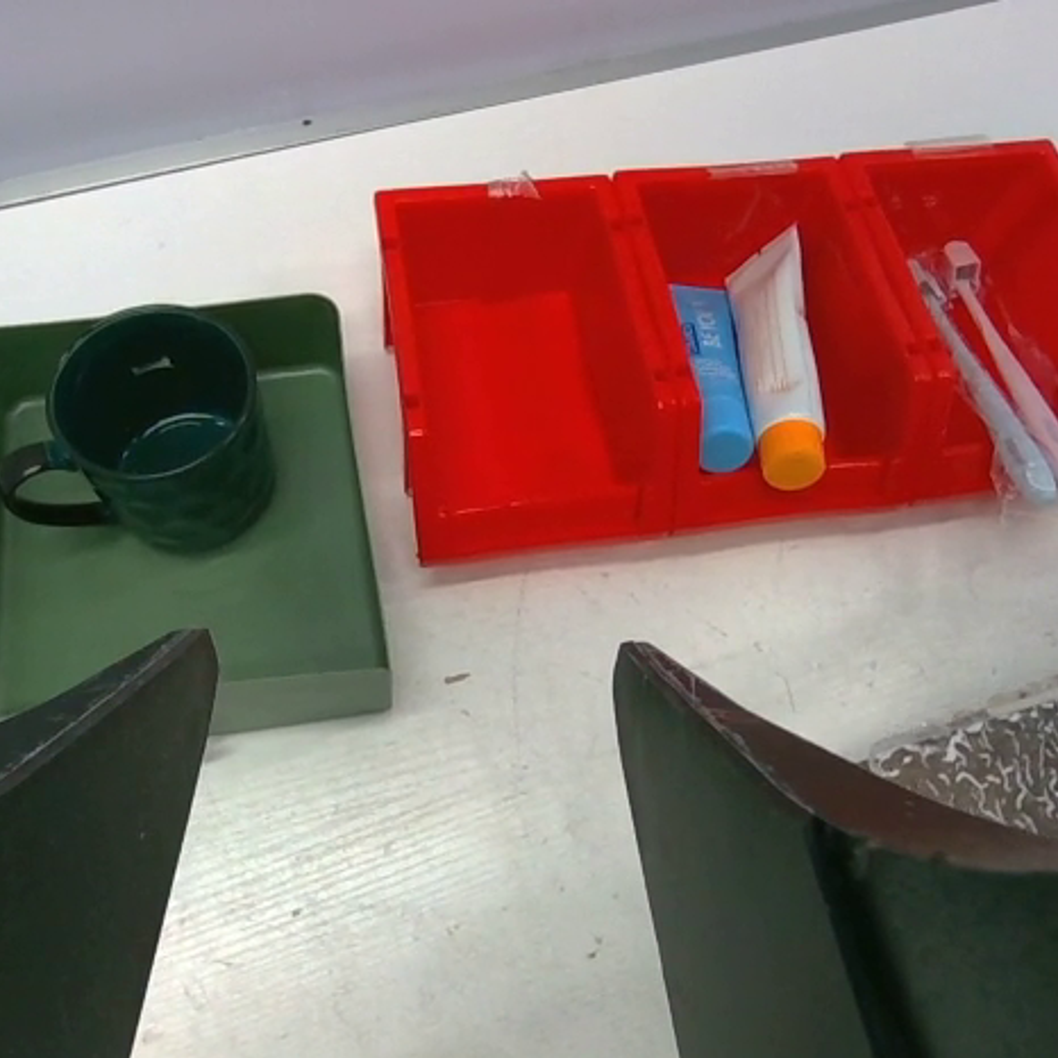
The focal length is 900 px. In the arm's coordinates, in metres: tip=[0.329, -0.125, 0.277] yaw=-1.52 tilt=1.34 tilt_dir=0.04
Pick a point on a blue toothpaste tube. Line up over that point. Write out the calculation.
Blue toothpaste tube: at (704, 316)
Spot straight below the gripper: (407, 860)
Offset right in the picture ≈ 0.149 m
Offset up in the picture ≈ 0.271 m
Picture right, in the arm's axes = (cos(yaw), sin(yaw)) = (cos(-1.52), sin(-1.52)) = (0.051, -0.999)
Picture up, in the arm's axes = (-sin(yaw), cos(yaw)) = (0.999, 0.051)
Move = offset right * picture right + offset up * picture up = 0.149 * (0.051, -0.999) + 0.271 * (0.999, 0.051) = (0.278, -0.135) m
New position = tip + move = (0.329, -0.125) + (0.278, -0.135) = (0.607, -0.260) m
Length of the move = sqrt(0.278^2 + (-0.135)^2) = 0.309 m
Already lined up (within 0.02 m)? 0.309 >= 0.02, so no
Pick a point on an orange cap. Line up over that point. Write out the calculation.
Orange cap: at (791, 448)
Spot straight below the gripper: (407, 860)
Offset right in the picture ≈ 0.164 m
Offset up in the picture ≈ 0.167 m
Picture right, in the arm's axes = (cos(yaw), sin(yaw)) = (cos(-1.52), sin(-1.52)) = (0.051, -0.999)
Picture up, in the arm's axes = (-sin(yaw), cos(yaw)) = (0.999, 0.051)
Move = offset right * picture right + offset up * picture up = 0.164 * (0.051, -0.999) + 0.167 * (0.999, 0.051) = (0.175, -0.155) m
New position = tip + move = (0.329, -0.125) + (0.175, -0.155) = (0.504, -0.280) m
Length of the move = sqrt(0.175^2 + (-0.155)^2) = 0.234 m
Already lined up (within 0.02 m)? 0.234 >= 0.02, so no
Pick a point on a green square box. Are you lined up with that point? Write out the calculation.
Green square box: at (44, 607)
Spot straight below the gripper: (407, 860)
Offset right in the picture ≈ -0.176 m
Offset up in the picture ≈ 0.110 m
Picture right, in the arm's axes = (cos(yaw), sin(yaw)) = (cos(-1.52), sin(-1.52)) = (0.051, -0.999)
Picture up, in the arm's axes = (-sin(yaw), cos(yaw)) = (0.999, 0.051)
Move = offset right * picture right + offset up * picture up = -0.176 * (0.051, -0.999) + 0.110 * (0.999, 0.051) = (0.101, 0.181) m
New position = tip + move = (0.329, -0.125) + (0.101, 0.181) = (0.430, 0.056) m
Length of the move = sqrt(0.101^2 + 0.181^2) = 0.207 m
Lined up (within 0.02 m)? 0.207 >= 0.02, so no
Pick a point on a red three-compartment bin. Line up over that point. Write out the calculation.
Red three-compartment bin: at (548, 391)
Spot straight below the gripper: (407, 860)
Offset right in the picture ≈ 0.068 m
Offset up in the picture ≈ 0.238 m
Picture right, in the arm's axes = (cos(yaw), sin(yaw)) = (cos(-1.52), sin(-1.52)) = (0.051, -0.999)
Picture up, in the arm's axes = (-sin(yaw), cos(yaw)) = (0.999, 0.051)
Move = offset right * picture right + offset up * picture up = 0.068 * (0.051, -0.999) + 0.238 * (0.999, 0.051) = (0.241, -0.056) m
New position = tip + move = (0.329, -0.125) + (0.241, -0.056) = (0.570, -0.181) m
Length of the move = sqrt(0.241^2 + (-0.056)^2) = 0.247 m
Already lined up (within 0.02 m)? 0.247 >= 0.02, so no
